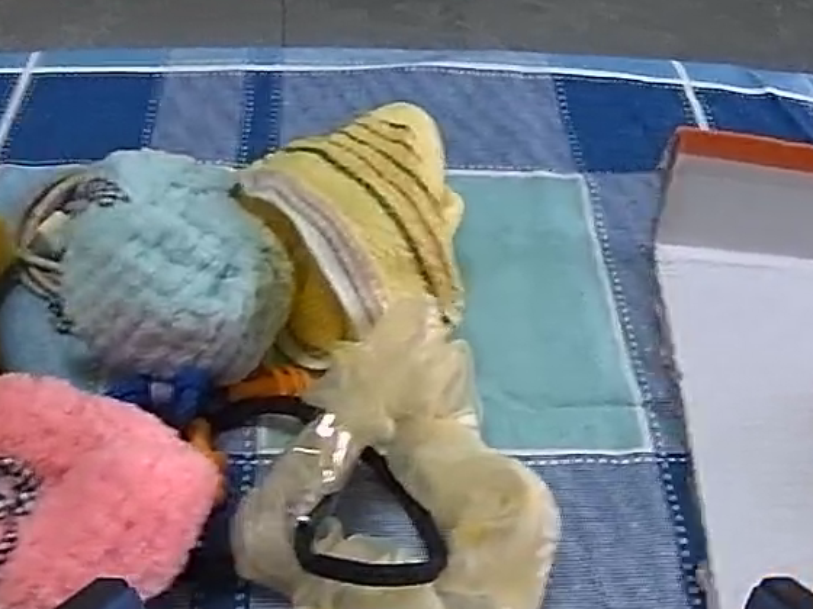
Sliding the camera sideways to get the light-blue knitted ball out of the shot quickest, which way should it move, left or right?
a) left
b) right
b

Could the gripper sweep through the whole left half of the photo and hit the light-blue knitted ball?
a) no
b) yes
b

